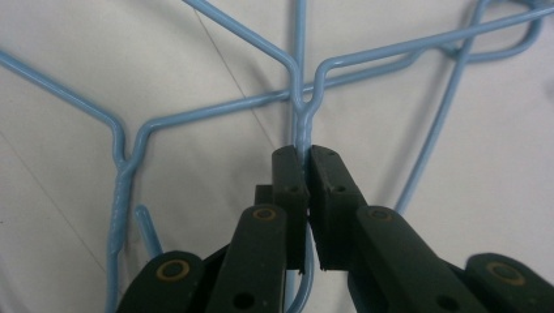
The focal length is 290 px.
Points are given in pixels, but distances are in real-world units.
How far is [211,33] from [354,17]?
69mm

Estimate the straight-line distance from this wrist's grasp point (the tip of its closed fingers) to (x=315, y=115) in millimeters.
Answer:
37

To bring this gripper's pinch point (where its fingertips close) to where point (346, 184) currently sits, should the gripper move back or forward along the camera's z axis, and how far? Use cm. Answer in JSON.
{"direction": "back", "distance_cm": 3.4}

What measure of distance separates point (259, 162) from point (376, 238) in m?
0.08

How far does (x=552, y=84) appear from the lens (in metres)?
0.16

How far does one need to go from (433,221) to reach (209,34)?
149 mm

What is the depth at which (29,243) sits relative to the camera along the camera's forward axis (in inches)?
4.58

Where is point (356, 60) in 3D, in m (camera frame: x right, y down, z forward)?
(0.039, -0.046, 0.137)

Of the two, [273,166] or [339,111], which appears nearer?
[273,166]

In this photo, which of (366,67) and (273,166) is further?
(366,67)

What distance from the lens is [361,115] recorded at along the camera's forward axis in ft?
0.47

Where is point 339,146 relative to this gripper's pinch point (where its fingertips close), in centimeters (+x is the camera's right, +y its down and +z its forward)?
(2.2, -1.1, 2.8)

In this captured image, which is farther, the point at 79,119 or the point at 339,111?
the point at 339,111

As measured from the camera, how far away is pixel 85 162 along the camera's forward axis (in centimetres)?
11.8

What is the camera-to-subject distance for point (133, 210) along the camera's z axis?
12.3 cm

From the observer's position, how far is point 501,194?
0.16 metres

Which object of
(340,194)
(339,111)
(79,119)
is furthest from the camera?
(339,111)

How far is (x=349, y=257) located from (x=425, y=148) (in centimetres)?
9.9

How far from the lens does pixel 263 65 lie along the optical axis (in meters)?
0.13

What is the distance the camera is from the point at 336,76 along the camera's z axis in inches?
5.40

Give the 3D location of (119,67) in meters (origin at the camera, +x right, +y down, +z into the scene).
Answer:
(-0.066, -0.037, 0.118)

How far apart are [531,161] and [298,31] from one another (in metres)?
0.16

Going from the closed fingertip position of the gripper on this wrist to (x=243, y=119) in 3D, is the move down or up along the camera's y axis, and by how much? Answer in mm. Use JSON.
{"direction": "up", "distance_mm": 23}

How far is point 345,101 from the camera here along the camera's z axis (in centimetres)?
13.9

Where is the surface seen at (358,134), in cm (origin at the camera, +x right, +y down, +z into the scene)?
(4.1, -1.1, 14.2)

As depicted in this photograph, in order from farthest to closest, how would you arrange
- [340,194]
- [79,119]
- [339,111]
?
[339,111] → [79,119] → [340,194]

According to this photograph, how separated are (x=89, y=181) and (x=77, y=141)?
0.02 meters
